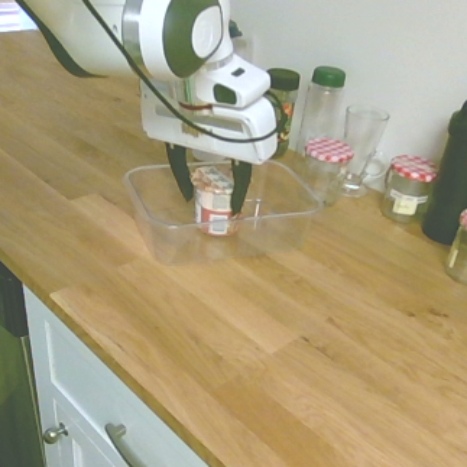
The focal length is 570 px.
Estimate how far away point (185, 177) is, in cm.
82.3
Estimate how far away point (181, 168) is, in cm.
81.5
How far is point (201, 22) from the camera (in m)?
0.57
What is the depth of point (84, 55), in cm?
59.8
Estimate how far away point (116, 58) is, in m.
0.59
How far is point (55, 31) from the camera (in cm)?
57.8
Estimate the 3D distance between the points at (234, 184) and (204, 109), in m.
0.11
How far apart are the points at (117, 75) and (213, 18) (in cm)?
11.8
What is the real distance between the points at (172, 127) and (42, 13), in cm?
24.7
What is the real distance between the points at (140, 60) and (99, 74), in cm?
7.1
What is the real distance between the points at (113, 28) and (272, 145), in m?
0.24
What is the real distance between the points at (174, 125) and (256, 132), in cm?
13.3
